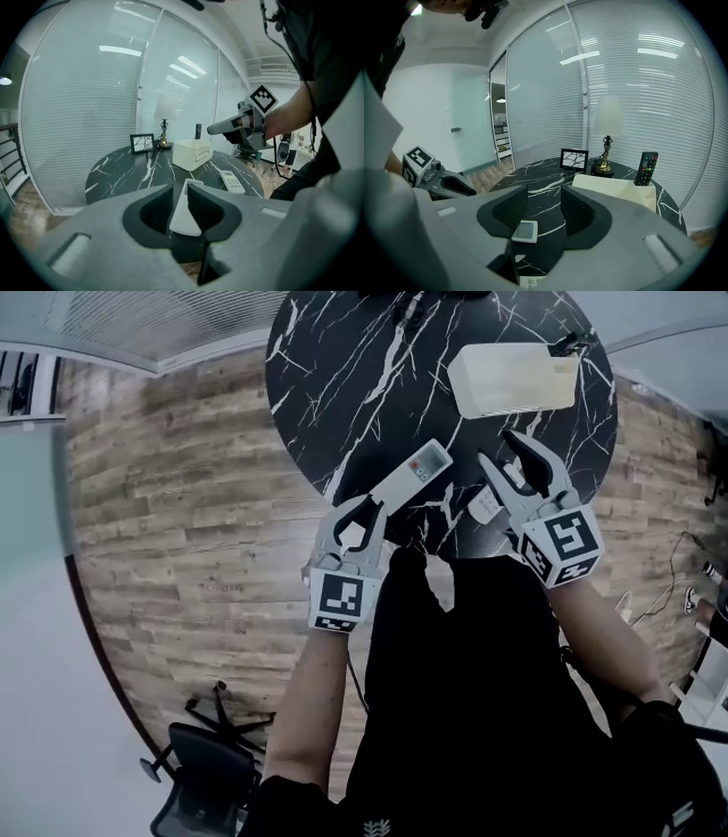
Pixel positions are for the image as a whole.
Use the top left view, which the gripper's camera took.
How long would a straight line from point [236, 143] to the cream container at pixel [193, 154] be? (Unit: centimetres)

approximately 15.6 cm

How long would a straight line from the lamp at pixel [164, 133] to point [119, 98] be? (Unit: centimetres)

approximately 43.8 cm

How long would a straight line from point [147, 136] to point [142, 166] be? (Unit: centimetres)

approximately 23.2 cm

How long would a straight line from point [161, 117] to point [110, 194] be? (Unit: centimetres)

approximately 46.4 cm

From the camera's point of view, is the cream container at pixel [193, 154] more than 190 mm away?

yes

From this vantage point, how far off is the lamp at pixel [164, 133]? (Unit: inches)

approximately 24.1 in

